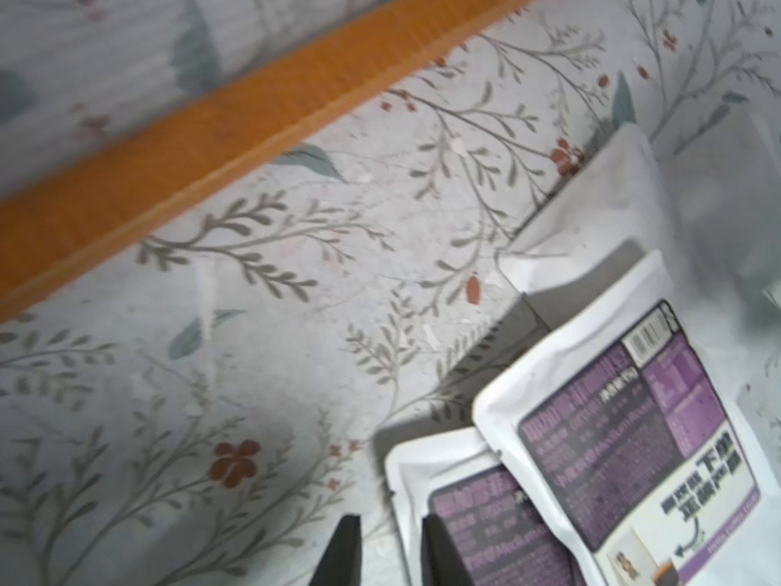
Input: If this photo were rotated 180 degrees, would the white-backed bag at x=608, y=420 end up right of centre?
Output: No
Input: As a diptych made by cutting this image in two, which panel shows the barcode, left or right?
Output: Right
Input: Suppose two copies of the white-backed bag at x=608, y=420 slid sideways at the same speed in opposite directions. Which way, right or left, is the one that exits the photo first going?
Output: Right
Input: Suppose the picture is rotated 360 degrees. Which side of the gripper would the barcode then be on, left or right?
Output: Right
